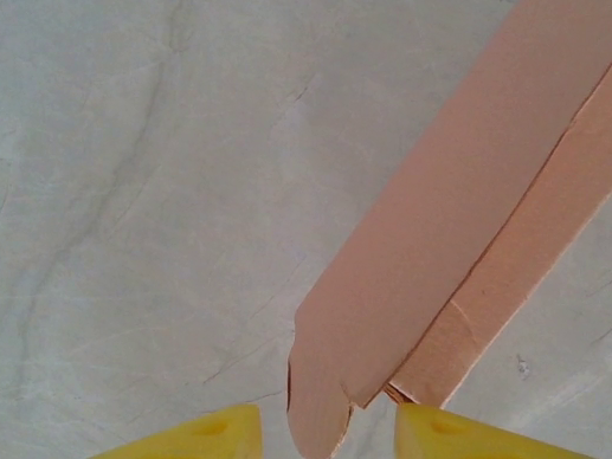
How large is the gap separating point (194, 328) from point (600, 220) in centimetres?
20.3

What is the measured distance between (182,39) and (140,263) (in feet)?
0.39

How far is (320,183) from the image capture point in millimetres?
229

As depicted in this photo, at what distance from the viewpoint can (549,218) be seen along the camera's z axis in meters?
0.09

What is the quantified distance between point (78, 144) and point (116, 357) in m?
0.12

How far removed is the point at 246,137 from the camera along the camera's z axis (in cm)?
23.7

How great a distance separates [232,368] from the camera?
0.792 feet

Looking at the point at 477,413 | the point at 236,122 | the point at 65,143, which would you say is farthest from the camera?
the point at 65,143

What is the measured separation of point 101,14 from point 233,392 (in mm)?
212

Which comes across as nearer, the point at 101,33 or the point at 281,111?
the point at 281,111

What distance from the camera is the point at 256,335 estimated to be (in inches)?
9.38

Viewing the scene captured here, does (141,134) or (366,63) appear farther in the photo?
(141,134)

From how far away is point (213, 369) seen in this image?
9.61 inches

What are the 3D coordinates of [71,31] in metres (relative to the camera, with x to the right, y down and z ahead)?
(-0.126, -0.106, 0.258)

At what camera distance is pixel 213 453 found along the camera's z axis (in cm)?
6.9

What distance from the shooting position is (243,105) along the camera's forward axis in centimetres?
23.7

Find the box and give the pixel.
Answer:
(484, 204)

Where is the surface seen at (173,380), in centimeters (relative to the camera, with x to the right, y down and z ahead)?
(-7.1, 8.2, 25.0)
